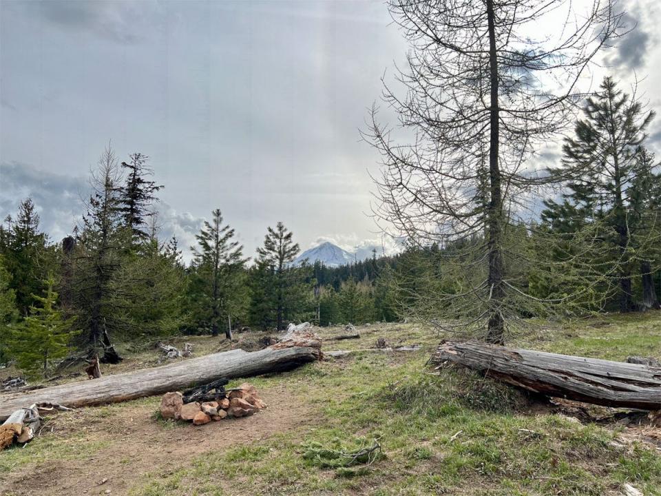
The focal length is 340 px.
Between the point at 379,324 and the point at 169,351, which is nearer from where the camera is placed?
the point at 169,351

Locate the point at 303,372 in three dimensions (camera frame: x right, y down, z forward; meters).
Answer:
(-0.86, 4.04, 10.98)

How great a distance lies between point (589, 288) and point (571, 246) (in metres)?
0.90

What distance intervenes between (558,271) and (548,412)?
303 cm

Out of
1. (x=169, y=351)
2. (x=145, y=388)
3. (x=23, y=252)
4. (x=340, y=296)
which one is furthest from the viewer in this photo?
(x=340, y=296)

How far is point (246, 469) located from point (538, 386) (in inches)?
199

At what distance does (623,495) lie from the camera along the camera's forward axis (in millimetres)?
3320

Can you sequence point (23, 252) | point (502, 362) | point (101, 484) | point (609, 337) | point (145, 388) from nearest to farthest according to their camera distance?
1. point (101, 484)
2. point (502, 362)
3. point (145, 388)
4. point (609, 337)
5. point (23, 252)

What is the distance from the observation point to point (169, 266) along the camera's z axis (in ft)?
84.6

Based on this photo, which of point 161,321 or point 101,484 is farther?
point 161,321

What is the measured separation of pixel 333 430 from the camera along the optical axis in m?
5.76

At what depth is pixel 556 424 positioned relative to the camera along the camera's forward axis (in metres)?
4.71

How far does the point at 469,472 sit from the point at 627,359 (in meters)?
6.35

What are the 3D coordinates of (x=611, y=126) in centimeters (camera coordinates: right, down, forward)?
(1632, -705, 1959)

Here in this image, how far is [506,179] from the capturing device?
7.09 m

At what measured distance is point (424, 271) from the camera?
8047 millimetres

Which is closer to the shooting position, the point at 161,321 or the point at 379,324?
the point at 161,321

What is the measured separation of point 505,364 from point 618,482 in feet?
8.87

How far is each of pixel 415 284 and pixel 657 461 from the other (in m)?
4.74

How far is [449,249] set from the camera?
749 cm

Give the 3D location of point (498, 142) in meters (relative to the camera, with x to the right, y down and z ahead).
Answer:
(3.78, -2.36, 7.59)

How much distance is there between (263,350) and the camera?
1132 centimetres

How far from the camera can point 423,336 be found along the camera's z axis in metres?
16.7
